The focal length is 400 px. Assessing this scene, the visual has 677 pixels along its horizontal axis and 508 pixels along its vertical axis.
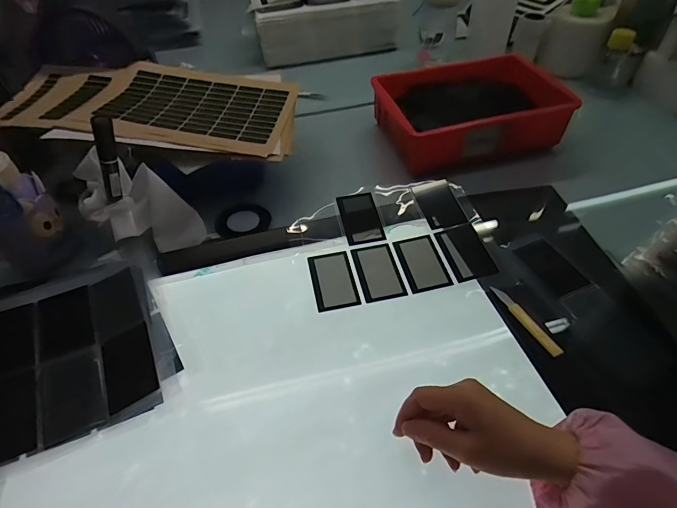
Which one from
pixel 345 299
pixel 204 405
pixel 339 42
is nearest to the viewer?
pixel 204 405

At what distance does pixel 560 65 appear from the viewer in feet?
2.85

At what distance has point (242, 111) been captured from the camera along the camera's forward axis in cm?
60.3

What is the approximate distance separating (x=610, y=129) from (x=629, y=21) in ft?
0.72

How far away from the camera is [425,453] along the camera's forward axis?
0.35 metres

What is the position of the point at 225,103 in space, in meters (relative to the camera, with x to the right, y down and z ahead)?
(-0.174, -0.233, 0.616)

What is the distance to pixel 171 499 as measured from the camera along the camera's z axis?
1.111 ft

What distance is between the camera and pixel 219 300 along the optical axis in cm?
47.6

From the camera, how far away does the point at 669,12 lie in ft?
2.46

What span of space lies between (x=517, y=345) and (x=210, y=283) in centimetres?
35.9

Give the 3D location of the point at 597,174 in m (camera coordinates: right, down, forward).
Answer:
(0.699, -0.214, 1.074)

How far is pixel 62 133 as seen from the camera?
51.5cm

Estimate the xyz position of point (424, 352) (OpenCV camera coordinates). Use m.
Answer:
(0.091, 0.104, 0.421)

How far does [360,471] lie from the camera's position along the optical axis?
1.152 ft

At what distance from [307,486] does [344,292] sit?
8.20 inches

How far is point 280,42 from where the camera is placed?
0.92m

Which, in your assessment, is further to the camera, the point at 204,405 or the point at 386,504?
the point at 204,405

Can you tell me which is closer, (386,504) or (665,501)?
(665,501)

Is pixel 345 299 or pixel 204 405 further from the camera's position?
pixel 345 299

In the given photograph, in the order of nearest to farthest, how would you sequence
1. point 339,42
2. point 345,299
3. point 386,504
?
point 386,504 → point 345,299 → point 339,42

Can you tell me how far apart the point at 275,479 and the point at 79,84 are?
656 millimetres

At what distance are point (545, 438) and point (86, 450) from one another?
396 millimetres

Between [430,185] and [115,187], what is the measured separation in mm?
415
